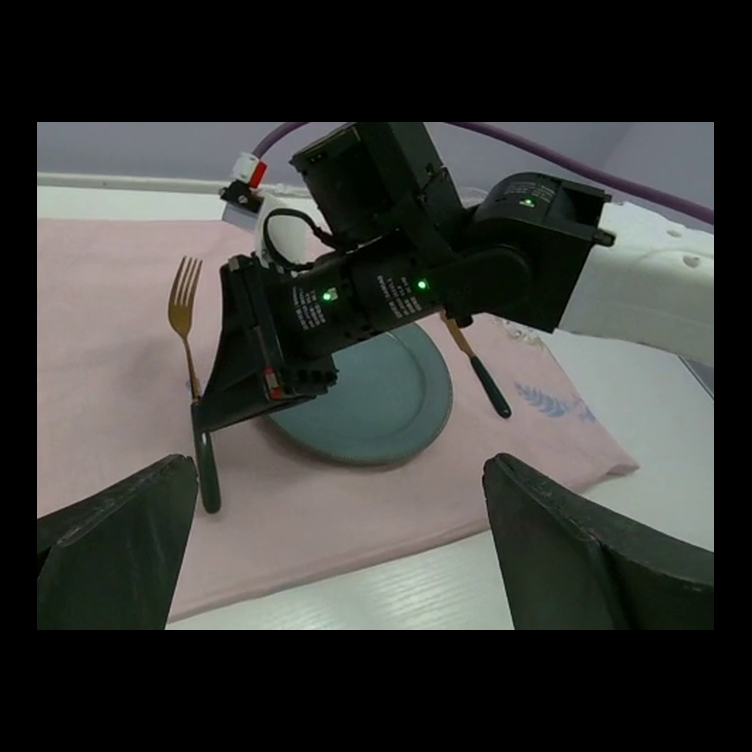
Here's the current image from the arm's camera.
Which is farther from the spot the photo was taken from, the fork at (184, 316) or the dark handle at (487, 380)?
the dark handle
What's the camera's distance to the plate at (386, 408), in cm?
53.5 centimetres
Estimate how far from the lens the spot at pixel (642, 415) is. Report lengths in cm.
69.0 centimetres
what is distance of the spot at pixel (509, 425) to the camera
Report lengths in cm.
58.8 centimetres
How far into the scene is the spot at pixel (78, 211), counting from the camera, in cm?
56.8 centimetres
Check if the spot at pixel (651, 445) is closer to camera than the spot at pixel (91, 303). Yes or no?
no
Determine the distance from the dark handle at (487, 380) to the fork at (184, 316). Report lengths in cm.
32.5 centimetres
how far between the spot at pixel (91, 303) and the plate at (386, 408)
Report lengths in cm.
28.8 centimetres
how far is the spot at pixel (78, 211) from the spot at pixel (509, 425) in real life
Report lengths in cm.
50.1 centimetres
